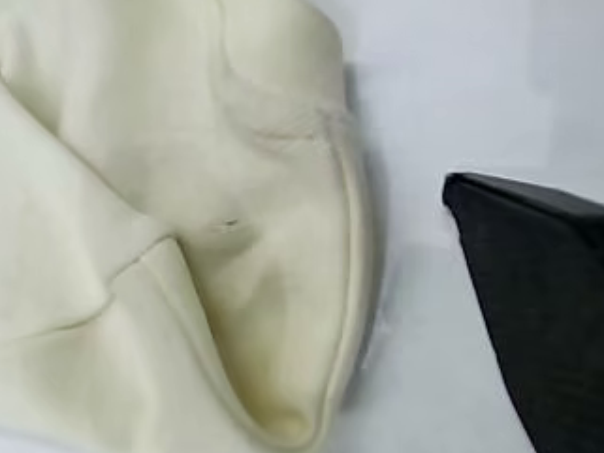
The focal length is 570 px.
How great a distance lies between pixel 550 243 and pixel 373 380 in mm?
58

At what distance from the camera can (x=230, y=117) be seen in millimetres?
119

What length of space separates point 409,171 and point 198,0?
6.6 centimetres

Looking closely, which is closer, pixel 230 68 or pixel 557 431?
pixel 557 431

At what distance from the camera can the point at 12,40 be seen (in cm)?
15.0

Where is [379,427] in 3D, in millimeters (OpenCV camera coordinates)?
(15, 40, 118)

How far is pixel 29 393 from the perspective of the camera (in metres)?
0.121

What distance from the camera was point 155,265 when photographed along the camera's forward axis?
10.8cm

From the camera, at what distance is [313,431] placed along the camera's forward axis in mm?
116

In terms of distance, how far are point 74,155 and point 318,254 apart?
0.211 ft

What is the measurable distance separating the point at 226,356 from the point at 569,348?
60 mm

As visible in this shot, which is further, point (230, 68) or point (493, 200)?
point (230, 68)

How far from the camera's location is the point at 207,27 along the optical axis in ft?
0.439

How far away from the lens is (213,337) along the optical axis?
105 mm

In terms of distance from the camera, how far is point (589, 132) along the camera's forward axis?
0.112 metres

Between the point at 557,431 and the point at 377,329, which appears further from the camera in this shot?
the point at 377,329

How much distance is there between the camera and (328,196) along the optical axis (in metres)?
0.108

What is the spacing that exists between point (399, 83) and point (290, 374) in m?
0.067

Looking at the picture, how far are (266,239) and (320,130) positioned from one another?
0.078 feet

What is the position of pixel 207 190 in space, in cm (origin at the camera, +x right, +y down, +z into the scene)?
(-2.0, -0.8, 11.6)

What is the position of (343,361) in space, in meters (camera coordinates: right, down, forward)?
(0.008, 0.026, 0.113)
